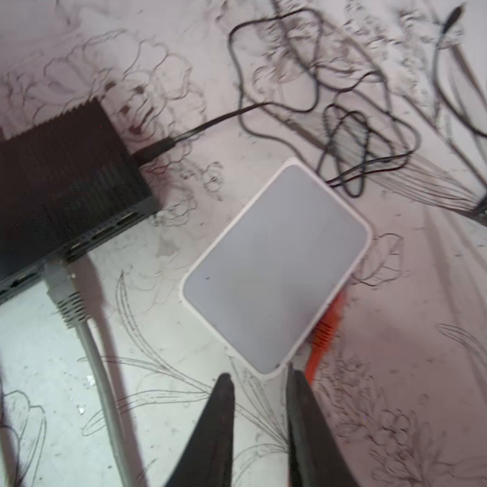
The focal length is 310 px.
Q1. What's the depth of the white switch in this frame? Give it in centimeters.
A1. 17.4

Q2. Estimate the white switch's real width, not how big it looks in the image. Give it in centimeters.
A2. 7.0

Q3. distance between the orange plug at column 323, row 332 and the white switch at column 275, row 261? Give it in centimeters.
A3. 4.9

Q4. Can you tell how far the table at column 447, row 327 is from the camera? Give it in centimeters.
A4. 20.2

